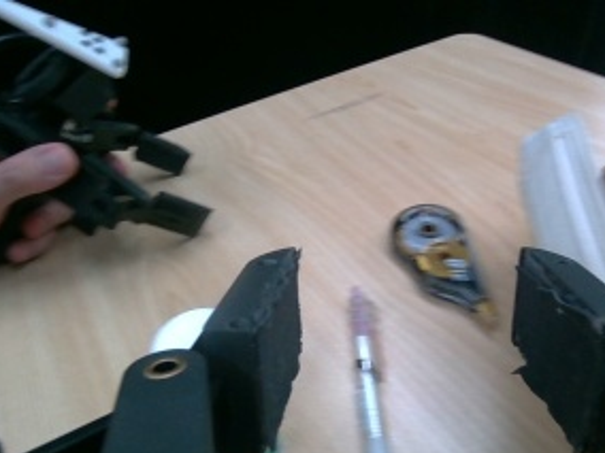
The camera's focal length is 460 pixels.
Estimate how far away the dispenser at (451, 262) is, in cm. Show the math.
True span ≈ 3.6 cm
Endpoints: (418, 276), (471, 255)
Apparent span = √((471 - 418)² + (276 - 255)²) = 57 px
Distance from the camera = focal length × true span / apparent span = 460 × 3.6 / 57 = 29.1 cm
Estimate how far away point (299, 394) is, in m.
0.236
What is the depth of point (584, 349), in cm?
7.2
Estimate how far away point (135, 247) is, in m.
0.325
